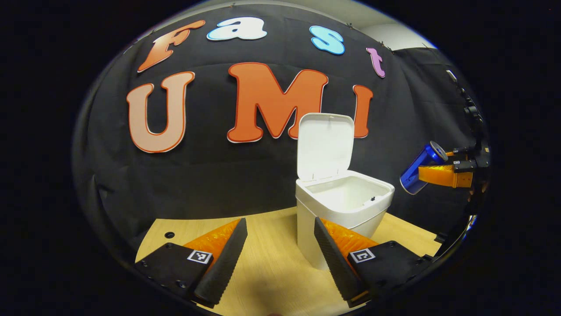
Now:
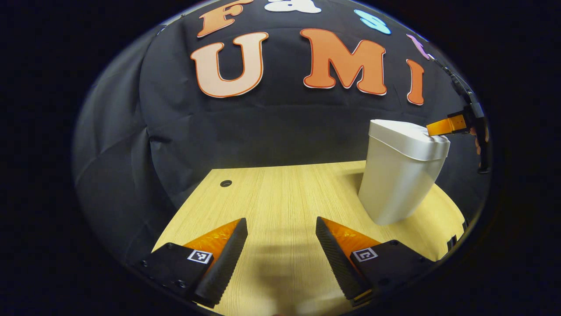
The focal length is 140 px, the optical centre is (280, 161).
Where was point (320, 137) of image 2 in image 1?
[250, 191]
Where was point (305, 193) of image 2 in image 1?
hidden
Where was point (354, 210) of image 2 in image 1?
[293, 263]
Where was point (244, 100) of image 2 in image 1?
[170, 158]
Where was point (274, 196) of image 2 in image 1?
hidden
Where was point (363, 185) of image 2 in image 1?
[298, 240]
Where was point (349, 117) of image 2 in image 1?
[280, 168]
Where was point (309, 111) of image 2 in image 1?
[235, 166]
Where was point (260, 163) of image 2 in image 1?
[196, 217]
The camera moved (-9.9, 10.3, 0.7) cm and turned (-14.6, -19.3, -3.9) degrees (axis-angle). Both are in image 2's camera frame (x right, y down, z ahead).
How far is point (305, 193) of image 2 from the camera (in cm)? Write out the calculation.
Same point in image 1: hidden, so can't triangulate
Estimated depth: about 49.4 cm
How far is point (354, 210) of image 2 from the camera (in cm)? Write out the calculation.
Same point in image 1: (293, 263)
Lens distortion: too large to triangulate
Estimated depth: about 38.6 cm
